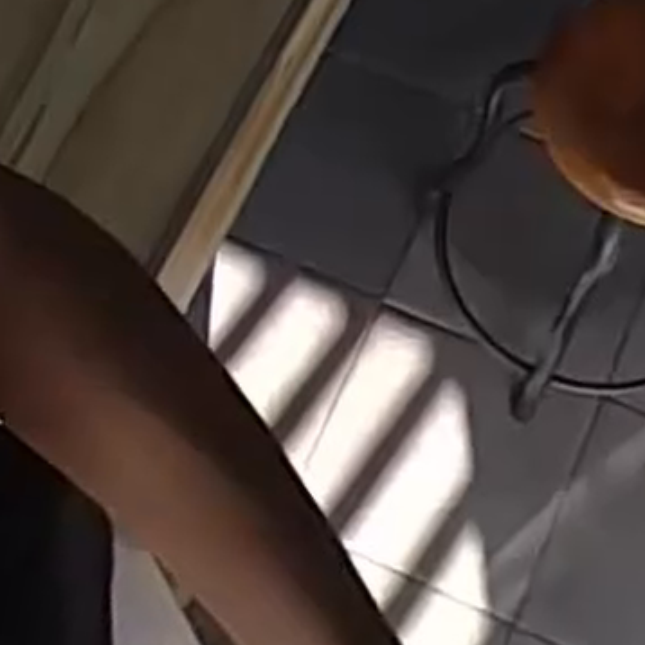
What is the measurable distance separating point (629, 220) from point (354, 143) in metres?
0.48

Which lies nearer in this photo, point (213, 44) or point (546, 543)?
point (213, 44)

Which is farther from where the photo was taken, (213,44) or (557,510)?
(557,510)

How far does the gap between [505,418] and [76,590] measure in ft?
3.35

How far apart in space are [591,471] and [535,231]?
0.28m

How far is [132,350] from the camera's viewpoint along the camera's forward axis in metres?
0.45

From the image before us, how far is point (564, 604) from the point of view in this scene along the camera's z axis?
4.837 feet

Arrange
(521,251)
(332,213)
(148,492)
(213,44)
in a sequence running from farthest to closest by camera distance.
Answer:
(521,251) > (332,213) > (213,44) > (148,492)

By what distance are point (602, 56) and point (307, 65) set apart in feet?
1.17

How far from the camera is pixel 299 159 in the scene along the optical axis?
4.285 feet

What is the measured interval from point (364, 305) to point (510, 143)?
11.01 inches

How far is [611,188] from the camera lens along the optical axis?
1.15 meters

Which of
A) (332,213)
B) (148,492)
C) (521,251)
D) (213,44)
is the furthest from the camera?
(521,251)

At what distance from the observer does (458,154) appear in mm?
1539

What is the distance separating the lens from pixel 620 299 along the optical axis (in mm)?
1473

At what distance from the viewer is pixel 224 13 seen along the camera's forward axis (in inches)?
35.17

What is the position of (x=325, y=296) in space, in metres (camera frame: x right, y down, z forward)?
(0.003, -0.032, 1.577)

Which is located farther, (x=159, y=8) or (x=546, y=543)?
(x=546, y=543)

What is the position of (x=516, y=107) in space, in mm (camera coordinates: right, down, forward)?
(221, -245, 1454)

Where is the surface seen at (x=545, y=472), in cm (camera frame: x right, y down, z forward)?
(25.7, 17.3, 150.2)

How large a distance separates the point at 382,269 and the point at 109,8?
0.76m

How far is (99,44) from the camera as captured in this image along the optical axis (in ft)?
2.87

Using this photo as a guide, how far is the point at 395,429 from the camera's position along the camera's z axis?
4.933 ft
